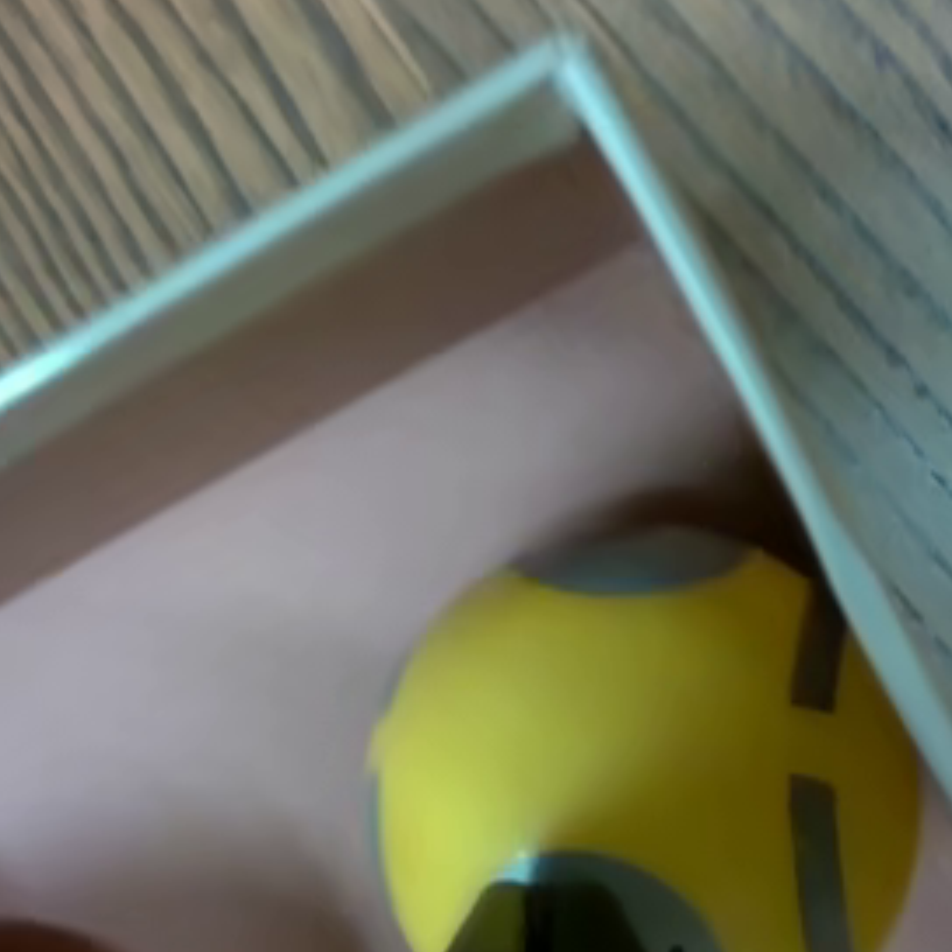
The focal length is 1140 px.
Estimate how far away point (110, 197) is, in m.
0.154
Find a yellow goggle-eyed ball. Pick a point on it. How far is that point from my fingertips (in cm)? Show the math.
Where the fingertips would meet: pixel (526, 948), depth: about 9.5 cm
Yellow goggle-eyed ball: pixel (645, 743), depth: about 10.5 cm
Ahead = object depth - fingertip depth = 10.5 - 9.5 = 1.0 cm
Right of the fingertips: about 1.1 cm
Down from the fingertips: about -1.5 cm
Straight-line distance = sqrt(ahead^2 + right^2 + down^2) = sqrt(1.0^2 + 1.1^2 + (-1.5)^2) = 2.1 cm
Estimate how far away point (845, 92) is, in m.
0.140
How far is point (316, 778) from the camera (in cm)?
16.2
